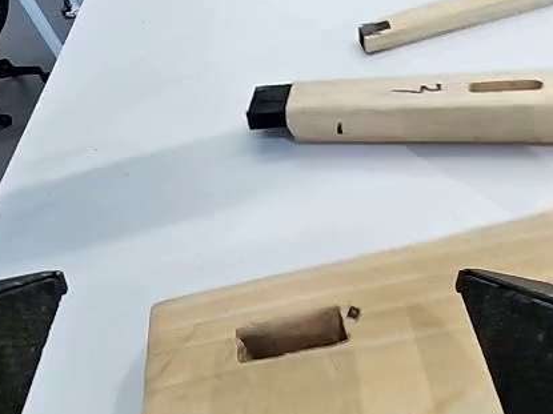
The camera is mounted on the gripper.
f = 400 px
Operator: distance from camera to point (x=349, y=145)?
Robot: 23.5 centimetres
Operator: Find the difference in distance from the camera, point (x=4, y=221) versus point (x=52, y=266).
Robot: 3.5 centimetres
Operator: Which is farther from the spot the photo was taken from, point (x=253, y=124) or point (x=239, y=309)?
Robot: point (x=253, y=124)
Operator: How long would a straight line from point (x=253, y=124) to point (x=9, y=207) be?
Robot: 16.9 centimetres
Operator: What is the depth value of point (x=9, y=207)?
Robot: 25.9 centimetres
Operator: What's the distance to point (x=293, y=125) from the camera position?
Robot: 23.6 centimetres
